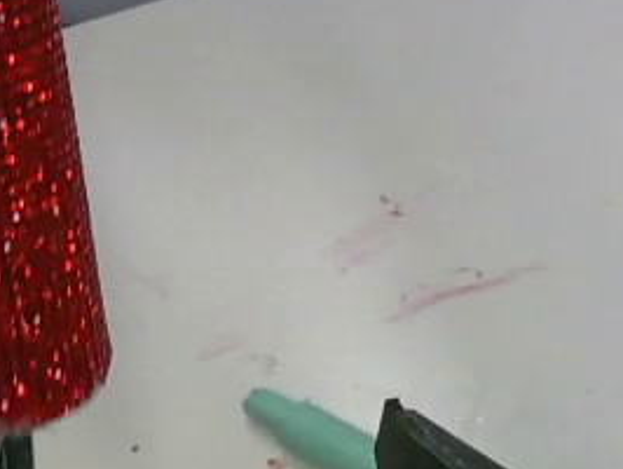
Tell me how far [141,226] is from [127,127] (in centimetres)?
11.0

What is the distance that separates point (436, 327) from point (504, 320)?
4.3 centimetres

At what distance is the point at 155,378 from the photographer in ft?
2.029

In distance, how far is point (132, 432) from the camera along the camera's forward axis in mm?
596

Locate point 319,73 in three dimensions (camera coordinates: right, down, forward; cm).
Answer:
(0.4, -13.1, 77.8)

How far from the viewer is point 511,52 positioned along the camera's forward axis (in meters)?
0.762

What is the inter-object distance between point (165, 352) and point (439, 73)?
315mm

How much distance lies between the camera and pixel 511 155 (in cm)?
69.9

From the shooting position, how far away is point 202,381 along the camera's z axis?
2.015ft

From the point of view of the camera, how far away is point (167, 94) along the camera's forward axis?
0.788 m

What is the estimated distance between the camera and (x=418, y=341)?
0.614 m

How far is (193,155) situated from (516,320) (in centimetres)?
28.5

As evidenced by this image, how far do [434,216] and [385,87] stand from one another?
0.136 metres

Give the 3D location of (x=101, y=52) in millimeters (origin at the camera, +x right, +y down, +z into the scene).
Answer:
(-192, -165, 835)

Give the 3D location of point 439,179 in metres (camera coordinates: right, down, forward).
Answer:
(0.090, -0.039, 0.693)

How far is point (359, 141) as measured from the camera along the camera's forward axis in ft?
2.384

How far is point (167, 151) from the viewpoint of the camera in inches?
29.42

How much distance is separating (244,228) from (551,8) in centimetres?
31.3
